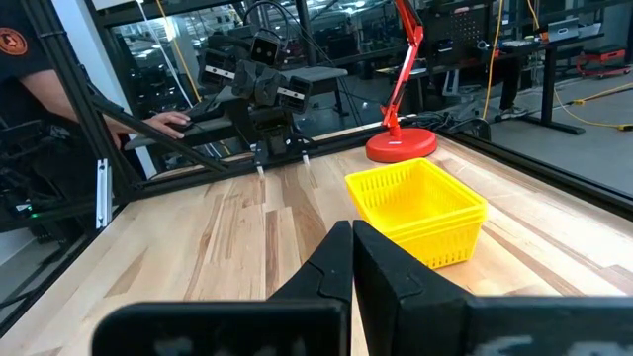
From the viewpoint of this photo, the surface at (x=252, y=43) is 55.1 cm away.
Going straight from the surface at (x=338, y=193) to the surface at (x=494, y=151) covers 28.7 cm.
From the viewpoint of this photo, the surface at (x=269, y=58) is 56.9 cm away.
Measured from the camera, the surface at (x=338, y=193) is 55.8 cm away.
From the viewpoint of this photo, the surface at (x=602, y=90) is 339.5 cm away.
